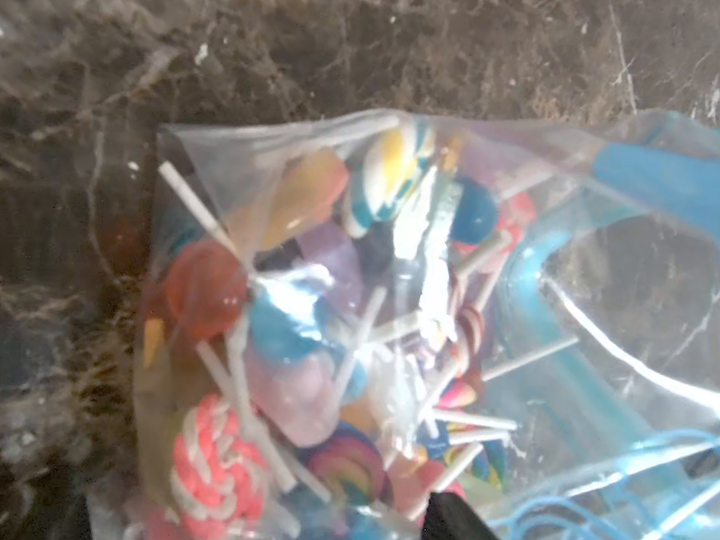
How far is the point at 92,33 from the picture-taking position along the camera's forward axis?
0.079m

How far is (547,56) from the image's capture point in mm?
206

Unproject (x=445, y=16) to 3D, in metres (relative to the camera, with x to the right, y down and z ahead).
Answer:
(0.024, -0.071, 0.155)

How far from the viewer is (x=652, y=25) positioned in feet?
0.929

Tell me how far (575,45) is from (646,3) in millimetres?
80

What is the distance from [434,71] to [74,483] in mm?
137

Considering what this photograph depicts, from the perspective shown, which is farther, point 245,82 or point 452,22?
point 452,22

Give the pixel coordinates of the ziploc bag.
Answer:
(633,409)

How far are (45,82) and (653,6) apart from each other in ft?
0.981

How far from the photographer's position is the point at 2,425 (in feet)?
0.258

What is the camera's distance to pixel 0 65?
0.227 ft

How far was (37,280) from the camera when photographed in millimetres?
79

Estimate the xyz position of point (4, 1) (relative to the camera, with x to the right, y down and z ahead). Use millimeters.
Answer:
(-56, -40, 68)

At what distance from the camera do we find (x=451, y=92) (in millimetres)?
163

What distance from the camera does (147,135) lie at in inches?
3.54

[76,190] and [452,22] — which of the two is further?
[452,22]
